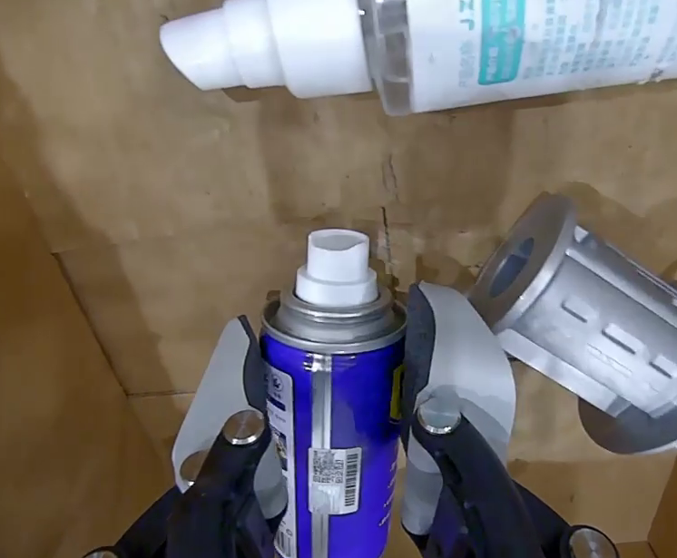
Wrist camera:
1. What distance separates pixel (384, 259) from the camera in cm? Digits only.
14.6
2. Tell me if pixel (24, 23) is beyond 20 cm from the camera. Write 1 for yes and 0 for no.
0
3. is pixel (266, 216) nearer to camera compared to pixel (112, 412)
Write 1 for yes and 0 for no.
1
4. What's the distance to pixel (187, 363) from the camera position in cm? Digits only.
16.8
5. For this image, is the camera closer to pixel (579, 365) or not, when compared with pixel (492, 134)? Write 1 for yes and 0 for no.
1
6. Report the point-to-point distance between pixel (384, 259) and pixel (266, 216). Answer in cm. Digits only.
3.9
